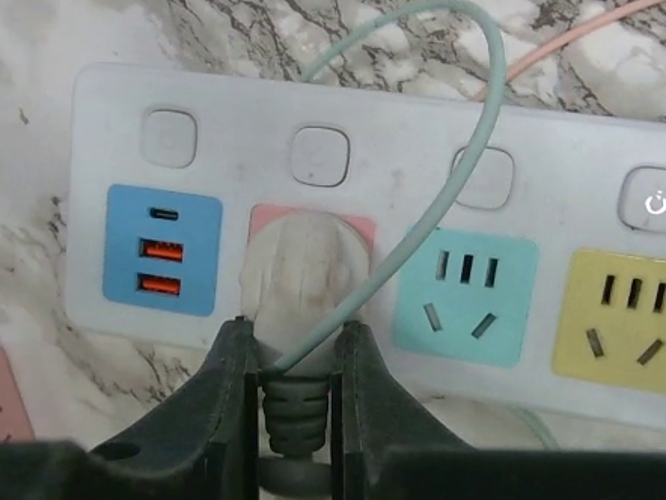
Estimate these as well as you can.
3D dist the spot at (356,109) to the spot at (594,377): 0.095 m
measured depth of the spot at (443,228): 0.157 m
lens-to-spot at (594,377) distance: 0.156 m
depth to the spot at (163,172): 0.161 m
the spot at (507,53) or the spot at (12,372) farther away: the spot at (12,372)
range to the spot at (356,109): 0.156 m
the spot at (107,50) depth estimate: 0.210 m
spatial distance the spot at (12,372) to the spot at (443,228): 0.185 m
